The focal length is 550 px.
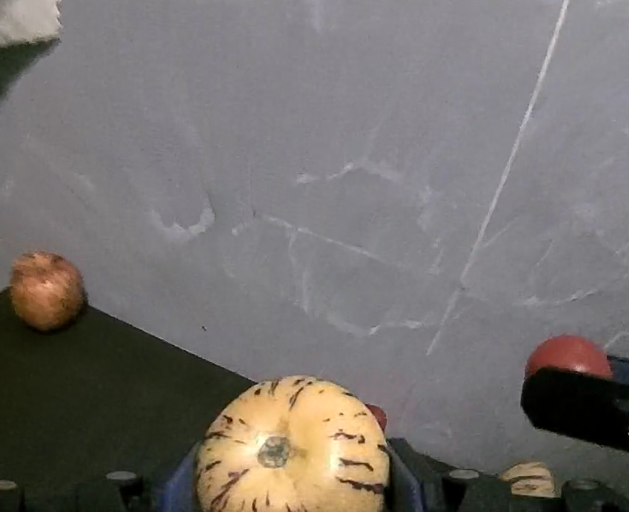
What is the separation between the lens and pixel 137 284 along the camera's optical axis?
44.2 cm

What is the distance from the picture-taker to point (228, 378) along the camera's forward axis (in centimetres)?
43.4

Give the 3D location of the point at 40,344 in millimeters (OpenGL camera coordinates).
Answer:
(-225, -69, -408)

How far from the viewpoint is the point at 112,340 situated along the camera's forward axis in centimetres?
43.7

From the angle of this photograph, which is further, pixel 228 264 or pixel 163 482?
pixel 228 264

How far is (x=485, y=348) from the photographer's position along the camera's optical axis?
366 mm

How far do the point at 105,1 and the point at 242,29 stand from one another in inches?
4.41

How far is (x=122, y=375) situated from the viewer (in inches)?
16.01

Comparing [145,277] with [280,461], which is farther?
[145,277]

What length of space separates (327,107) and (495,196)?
116 mm

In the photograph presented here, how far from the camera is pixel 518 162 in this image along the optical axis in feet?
1.02

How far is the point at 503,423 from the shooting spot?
385 mm

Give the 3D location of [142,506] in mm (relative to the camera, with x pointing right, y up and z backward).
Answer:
(-35, -50, -98)

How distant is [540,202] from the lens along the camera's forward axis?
31.5cm

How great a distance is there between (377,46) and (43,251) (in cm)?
34.7

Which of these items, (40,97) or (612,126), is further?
(40,97)

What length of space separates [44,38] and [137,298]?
0.756 ft
